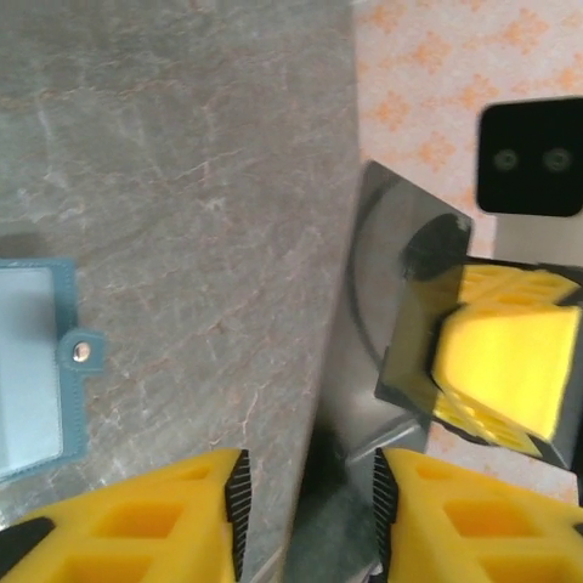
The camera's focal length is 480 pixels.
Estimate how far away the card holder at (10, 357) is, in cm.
22.6
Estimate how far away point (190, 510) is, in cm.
6.6
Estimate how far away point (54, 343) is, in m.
0.24
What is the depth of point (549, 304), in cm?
12.3
